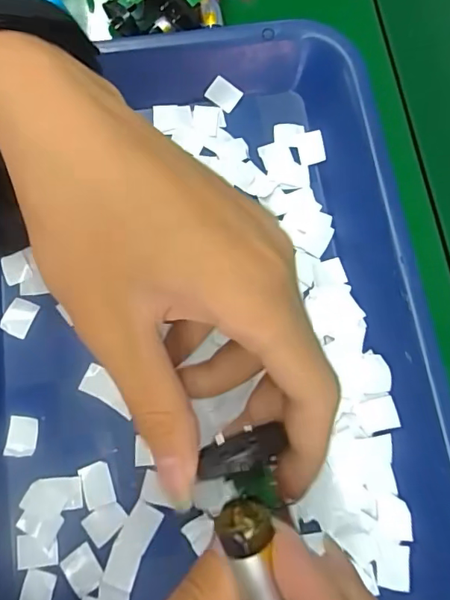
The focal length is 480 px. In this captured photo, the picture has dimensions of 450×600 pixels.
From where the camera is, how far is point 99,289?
0.145 meters

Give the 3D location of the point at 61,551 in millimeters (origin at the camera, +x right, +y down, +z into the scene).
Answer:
(-81, 121, 255)

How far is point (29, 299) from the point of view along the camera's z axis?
269mm

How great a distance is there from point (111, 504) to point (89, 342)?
0.138m

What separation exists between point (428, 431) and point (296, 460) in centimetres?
11.7

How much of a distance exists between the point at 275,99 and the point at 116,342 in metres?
0.211

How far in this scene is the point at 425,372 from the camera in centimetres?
25.2

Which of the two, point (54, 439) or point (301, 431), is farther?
point (54, 439)

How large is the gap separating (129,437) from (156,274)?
152 millimetres

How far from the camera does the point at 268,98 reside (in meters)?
0.293

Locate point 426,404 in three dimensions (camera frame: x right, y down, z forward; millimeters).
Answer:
(99, 50, 256)

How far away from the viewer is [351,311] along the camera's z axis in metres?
0.275

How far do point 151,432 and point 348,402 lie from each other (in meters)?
0.142

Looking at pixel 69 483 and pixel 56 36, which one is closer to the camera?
pixel 56 36

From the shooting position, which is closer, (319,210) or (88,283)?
(88,283)

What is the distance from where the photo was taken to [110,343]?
0.496 ft

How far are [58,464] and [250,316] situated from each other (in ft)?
0.574

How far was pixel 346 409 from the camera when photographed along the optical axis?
27.0 centimetres

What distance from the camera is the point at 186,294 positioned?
0.137m

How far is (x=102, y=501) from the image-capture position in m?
0.258

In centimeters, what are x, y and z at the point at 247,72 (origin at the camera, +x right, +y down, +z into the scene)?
(1.4, -14.0, 28.1)
